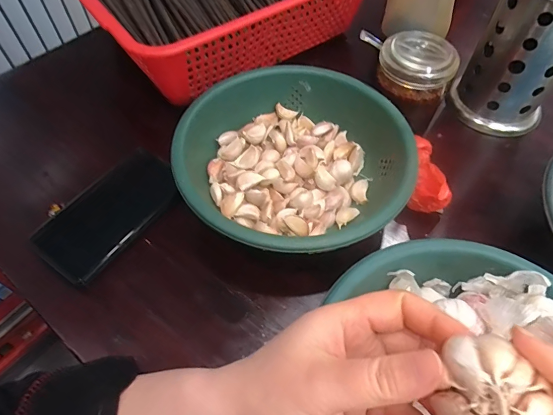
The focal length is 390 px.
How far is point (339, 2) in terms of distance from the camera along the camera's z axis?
49.8 cm

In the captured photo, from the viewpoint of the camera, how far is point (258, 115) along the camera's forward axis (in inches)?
17.69

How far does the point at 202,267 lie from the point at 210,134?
0.141 m

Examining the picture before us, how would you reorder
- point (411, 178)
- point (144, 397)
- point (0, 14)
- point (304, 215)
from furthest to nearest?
1. point (0, 14)
2. point (304, 215)
3. point (411, 178)
4. point (144, 397)

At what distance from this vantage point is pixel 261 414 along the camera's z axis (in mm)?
187

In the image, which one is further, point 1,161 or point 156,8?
point 1,161

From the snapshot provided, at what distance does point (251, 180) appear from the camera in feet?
1.284

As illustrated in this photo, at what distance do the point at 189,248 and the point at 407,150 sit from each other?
239 millimetres

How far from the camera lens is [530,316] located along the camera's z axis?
0.838 feet

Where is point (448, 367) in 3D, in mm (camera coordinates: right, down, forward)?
(72, 67, 162)

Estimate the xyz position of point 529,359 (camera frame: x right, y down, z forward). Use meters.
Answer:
(0.101, 0.061, 0.154)

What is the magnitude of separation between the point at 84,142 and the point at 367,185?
0.914m

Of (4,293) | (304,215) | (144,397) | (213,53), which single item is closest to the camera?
(144,397)

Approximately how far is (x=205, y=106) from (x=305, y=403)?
1.030ft

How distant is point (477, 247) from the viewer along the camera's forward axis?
31.3 centimetres

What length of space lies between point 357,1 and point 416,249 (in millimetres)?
387

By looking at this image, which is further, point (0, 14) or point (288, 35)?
point (0, 14)

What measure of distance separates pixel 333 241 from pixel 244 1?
0.385 metres

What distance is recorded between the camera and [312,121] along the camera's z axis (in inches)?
18.08

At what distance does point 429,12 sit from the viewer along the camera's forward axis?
45.9 cm

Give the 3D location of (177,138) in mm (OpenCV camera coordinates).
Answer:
(-97, -68, 379)

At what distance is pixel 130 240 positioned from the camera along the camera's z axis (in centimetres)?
38.8

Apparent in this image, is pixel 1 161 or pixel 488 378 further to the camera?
pixel 1 161
